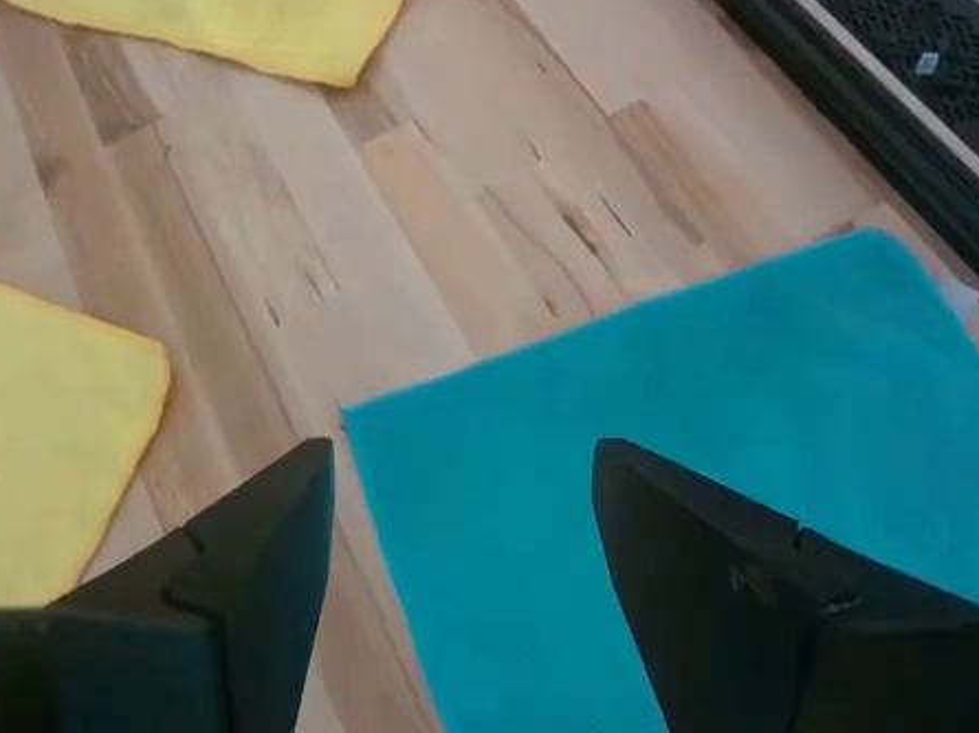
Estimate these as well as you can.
### Sideways distance, fingertips to the teal microfiber towel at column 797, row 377 (cm)?
right 17.4 cm

### To get my fingers lined up with the cloth at column 284, row 5, which way and how far do I move sideways (cm)?
left 8.2 cm

### How far do you have to raise or lower the gripper, in its own frame, to point straight at the cloth at column 284, row 5 (cm)?
up 9.7 cm

### Distance the end effector must still advance to come level with the teal microfiber towel (cm)?
20.7 cm

